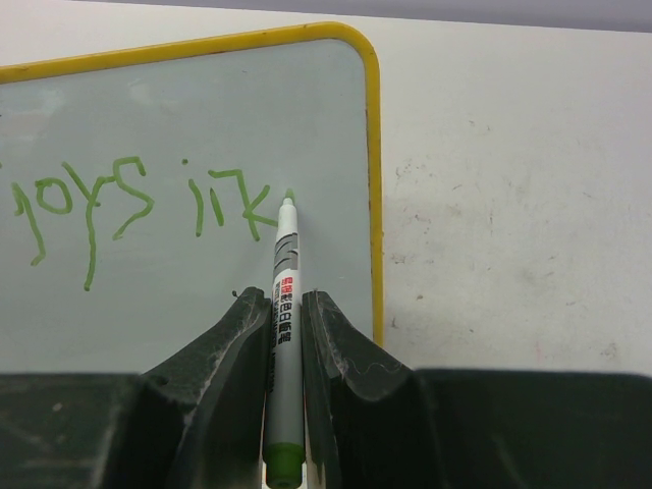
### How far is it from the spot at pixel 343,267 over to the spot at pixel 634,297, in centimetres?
Approximately 23.8cm.

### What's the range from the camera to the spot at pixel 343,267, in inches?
About 9.1in.

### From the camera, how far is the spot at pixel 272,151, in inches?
7.7in.

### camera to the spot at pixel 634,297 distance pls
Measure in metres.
Maybe 0.333m.

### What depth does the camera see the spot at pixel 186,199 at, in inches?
Around 8.0in.

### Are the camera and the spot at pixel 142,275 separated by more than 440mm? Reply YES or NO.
NO

